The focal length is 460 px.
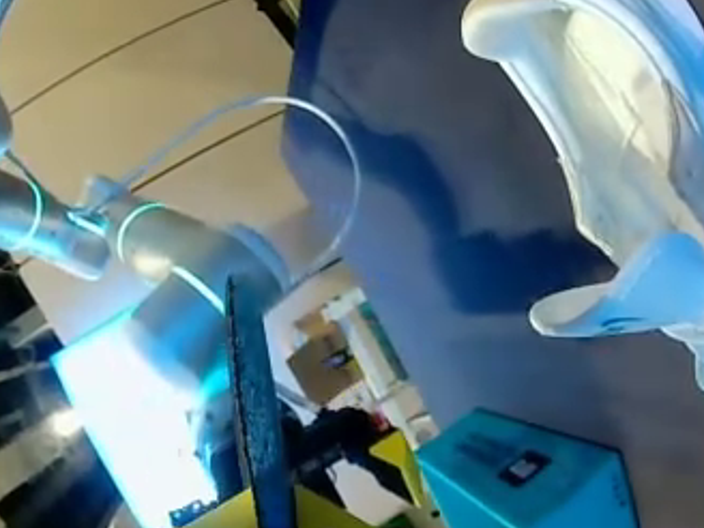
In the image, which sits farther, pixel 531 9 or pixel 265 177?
pixel 265 177

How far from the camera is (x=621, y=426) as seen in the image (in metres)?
0.381

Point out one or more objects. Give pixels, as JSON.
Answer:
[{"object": "insole", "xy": [256, 408]}, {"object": "shoe", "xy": [672, 220]}]

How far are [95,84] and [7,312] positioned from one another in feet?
15.113

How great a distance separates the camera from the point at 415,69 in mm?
426

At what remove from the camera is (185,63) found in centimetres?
212.5

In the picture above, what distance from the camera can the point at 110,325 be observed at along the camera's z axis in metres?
1.597

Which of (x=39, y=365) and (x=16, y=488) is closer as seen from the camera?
(x=16, y=488)

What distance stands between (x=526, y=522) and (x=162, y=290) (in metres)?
0.426

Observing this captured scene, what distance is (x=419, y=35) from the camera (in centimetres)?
38.7

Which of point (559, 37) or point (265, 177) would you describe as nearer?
point (559, 37)

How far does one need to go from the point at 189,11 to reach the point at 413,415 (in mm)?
2406

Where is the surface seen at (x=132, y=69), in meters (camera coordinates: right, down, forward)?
(-1.106, -1.062, 2.038)

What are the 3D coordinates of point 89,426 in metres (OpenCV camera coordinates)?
(-1.031, 0.632, 1.495)

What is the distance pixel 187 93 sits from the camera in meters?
2.117

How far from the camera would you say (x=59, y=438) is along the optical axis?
4789 millimetres

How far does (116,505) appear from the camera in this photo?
512.2 cm

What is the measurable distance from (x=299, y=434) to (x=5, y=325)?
6.343 metres
